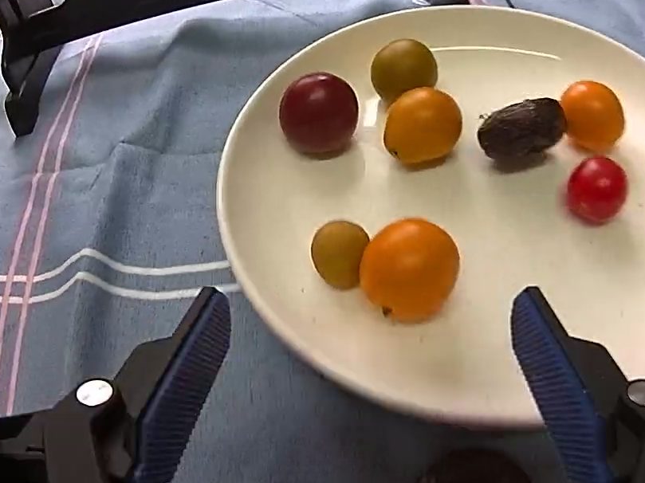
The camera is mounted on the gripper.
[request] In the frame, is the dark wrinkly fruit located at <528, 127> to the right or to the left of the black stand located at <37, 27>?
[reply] right
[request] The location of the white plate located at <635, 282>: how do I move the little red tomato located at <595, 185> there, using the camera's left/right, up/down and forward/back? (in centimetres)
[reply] 1.8 to the right, 4.4 down, 1.0 back
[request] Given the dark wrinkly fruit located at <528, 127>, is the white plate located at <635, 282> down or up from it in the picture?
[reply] down
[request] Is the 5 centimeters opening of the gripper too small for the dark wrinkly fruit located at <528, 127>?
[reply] No.
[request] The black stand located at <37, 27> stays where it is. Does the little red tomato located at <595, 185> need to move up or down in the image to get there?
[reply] up
